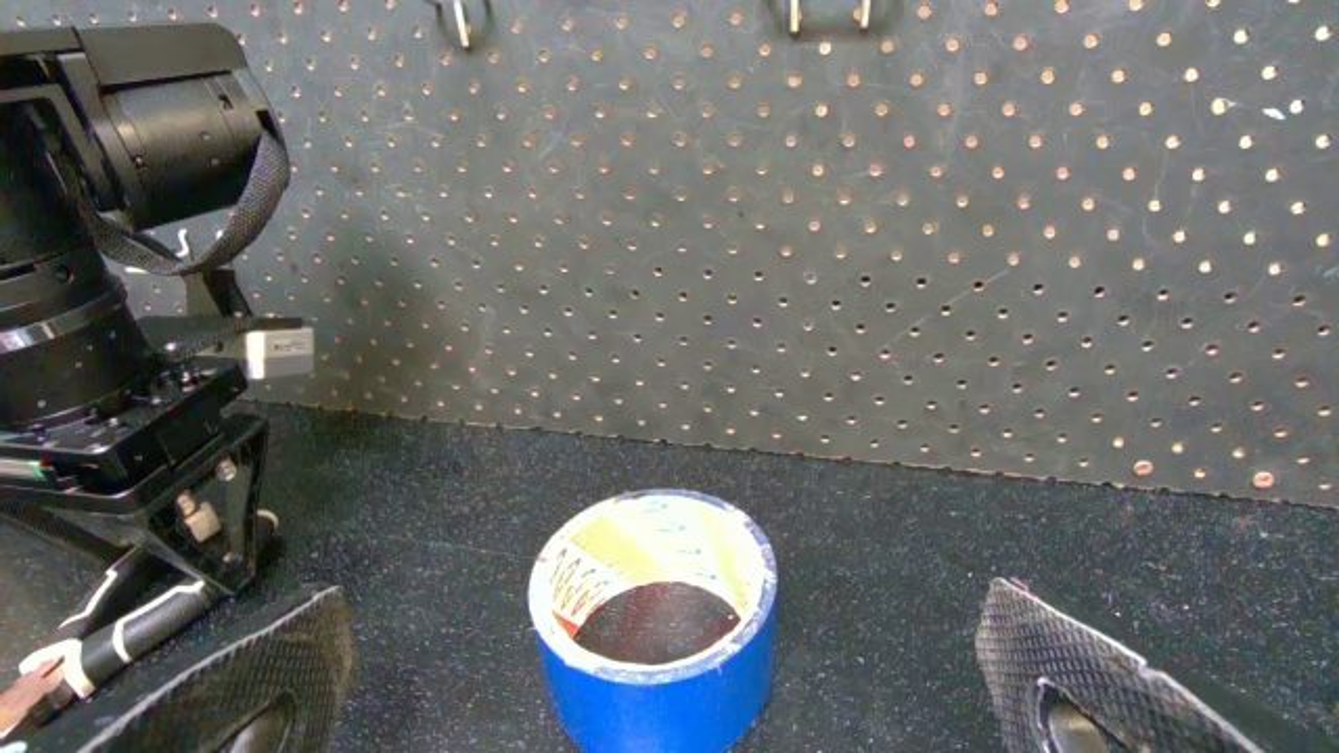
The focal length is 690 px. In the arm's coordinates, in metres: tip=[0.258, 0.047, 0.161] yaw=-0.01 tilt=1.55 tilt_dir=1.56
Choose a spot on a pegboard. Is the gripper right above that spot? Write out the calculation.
Pegboard: at (927, 241)
Going straight down, the gripper lands: below the image
Error right in the image ~ 0.116 m
Error up in the image ~ 0.237 m
Image right, in the arm's axes = (cos(yaw), sin(yaw)) = (cos(-0.01), sin(-0.01)) = (1.000, -0.010)
Image up, in the arm's axes = (-sin(yaw), cos(yaw)) = (0.010, 1.000)
Move = error right * image right + error up * image up = 0.116 * (1.000, -0.010) + 0.237 * (0.010, 1.000) = (0.118, 0.236) m
New position = tip + move = (0.258, 0.047) + (0.118, 0.236) = (0.376, 0.283) m
Length of the move = sqrt(0.118**2 + 0.236**2) = 0.264 m
Lined up (within 0.02 m)? 0.264 >= 0.02, so no
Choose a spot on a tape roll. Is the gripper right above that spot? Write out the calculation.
Tape roll: at (653, 576)
Going straight down, the gripper lands: below the image
Error right in the image ~ -0.014 m
Error up in the image ~ 0.150 m
Image right, in the arm's axes = (cos(yaw), sin(yaw)) = (cos(-0.01), sin(-0.01)) = (1.000, -0.010)
Image up, in the arm's axes = (-sin(yaw), cos(yaw)) = (0.010, 1.000)
Move = error right * image right + error up * image up = -0.014 * (1.000, -0.010) + 0.150 * (0.010, 1.000) = (-0.013, 0.150) m
New position = tip + move = (0.258, 0.047) + (-0.013, 0.150) = (0.245, 0.197) m
Length of the move = sqrt((-0.013)**2 + 0.150**2) = 0.151 m
Lined up (within 0.02 m)? 0.151 >= 0.02, so no
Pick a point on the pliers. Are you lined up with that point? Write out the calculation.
Pliers: at (109, 634)
Going straight down, the gripper lands: below the image
Error right in the image ~ -0.236 m
Error up in the image ~ 0.116 m
Image right, in the arm's axes = (cos(yaw), sin(yaw)) = (cos(-0.01), sin(-0.01)) = (1.000, -0.010)
Image up, in the arm's axes = (-sin(yaw), cos(yaw)) = (0.010, 1.000)
Move = error right * image right + error up * image up = -0.236 * (1.000, -0.010) + 0.116 * (0.010, 1.000) = (-0.235, 0.118) m
New position = tip + move = (0.258, 0.047) + (-0.235, 0.118) = (0.023, 0.165) m
Length of the move = sqrt((-0.235)**2 + 0.118**2) = 0.263 m
Lined up (within 0.02 m)? 0.263 >= 0.02, so no
